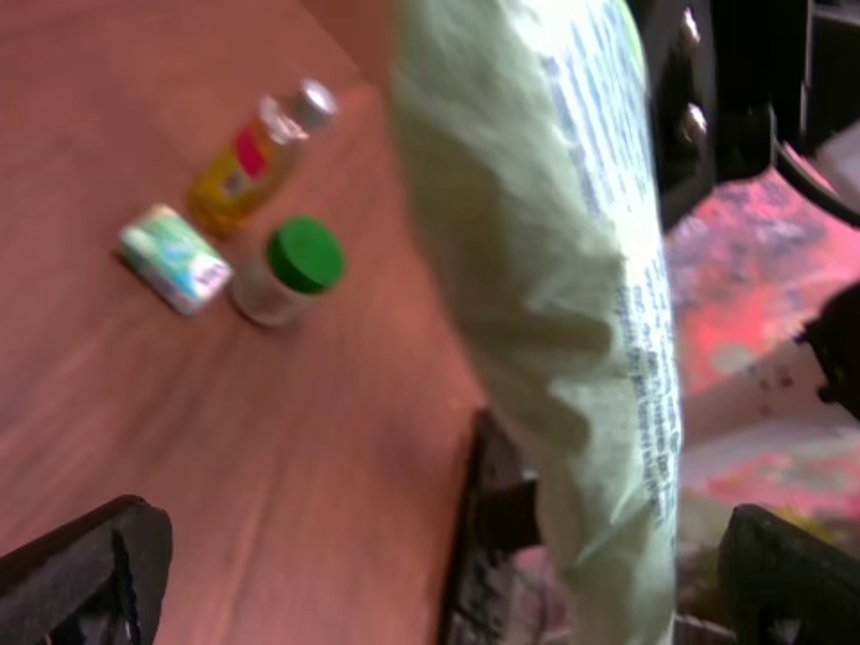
- Report the distance the blue-green plastic-wrapped packet at pixel 522,142 lies ahead of the fingertips along the gripper's heading. Measure in mm. Answer in a sentence.
- Along where the gripper points, the separation between its tips and the blue-green plastic-wrapped packet at pixel 522,142 is 13 mm.
- in gripper frame, up/down to the blue-green plastic-wrapped packet at pixel 522,142 (mm)? Answer in a sentence.
- Measured in the wrist cam image, the blue-green plastic-wrapped packet at pixel 522,142's vertical distance from the end effector's aim line is 59 mm up.
- Give the horizontal offset in the image from the fingertips to the blue-green plastic-wrapped packet at pixel 522,142. Measure in mm. Answer in a sentence.
- Centering the tool tip on the blue-green plastic-wrapped packet at pixel 522,142 calls for a sideways translation of 13 mm right.
- The green packet at pixel 169,253 - right of the hand or not?
- no
- Compute the distance along the gripper's forward axis from the finger tips to the green packet at pixel 169,253. Measure in mm. Answer in a sentence.
- Along the tool axis, the green packet at pixel 169,253 sits beyond the tool tip by 345 mm.
